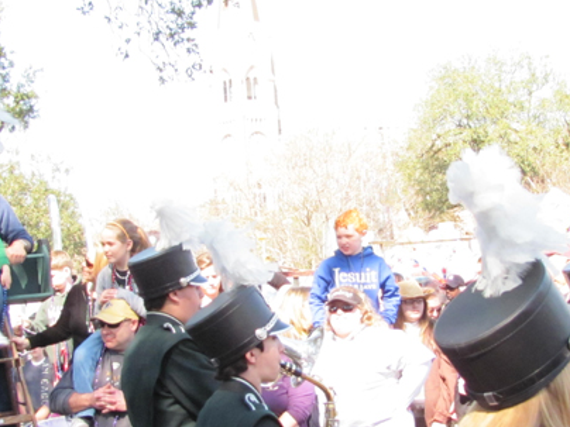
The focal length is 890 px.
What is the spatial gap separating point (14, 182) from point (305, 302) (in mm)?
33963

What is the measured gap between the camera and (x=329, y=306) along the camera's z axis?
6.41 meters

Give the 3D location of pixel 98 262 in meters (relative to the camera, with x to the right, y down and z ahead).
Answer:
(-1.43, 0.38, 6.83)

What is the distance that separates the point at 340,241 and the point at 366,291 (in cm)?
48

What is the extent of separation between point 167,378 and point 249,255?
734mm

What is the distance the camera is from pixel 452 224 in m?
24.2

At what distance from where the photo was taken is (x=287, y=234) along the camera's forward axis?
43279mm

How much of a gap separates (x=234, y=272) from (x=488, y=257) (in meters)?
2.04

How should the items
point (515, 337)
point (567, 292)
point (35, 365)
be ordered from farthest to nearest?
point (35, 365)
point (567, 292)
point (515, 337)

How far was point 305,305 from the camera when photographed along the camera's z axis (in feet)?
24.8

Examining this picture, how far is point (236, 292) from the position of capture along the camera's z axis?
3.76 metres

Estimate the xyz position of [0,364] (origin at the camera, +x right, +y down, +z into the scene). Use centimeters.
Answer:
(-196, 104, 609)

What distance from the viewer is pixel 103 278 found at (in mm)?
6605

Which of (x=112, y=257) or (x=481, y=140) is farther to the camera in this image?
(x=481, y=140)

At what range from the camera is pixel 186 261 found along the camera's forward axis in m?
4.57

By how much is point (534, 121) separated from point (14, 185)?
23.9m

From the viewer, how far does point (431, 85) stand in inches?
1703

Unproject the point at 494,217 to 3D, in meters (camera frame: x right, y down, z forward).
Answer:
(0.56, 0.01, 2.35)

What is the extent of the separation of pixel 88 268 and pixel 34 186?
35.4m

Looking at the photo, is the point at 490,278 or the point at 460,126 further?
the point at 460,126

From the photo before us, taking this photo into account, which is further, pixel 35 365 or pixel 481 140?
pixel 481 140

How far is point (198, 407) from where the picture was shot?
14.3ft

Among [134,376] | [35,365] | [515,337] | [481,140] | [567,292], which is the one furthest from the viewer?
[481,140]
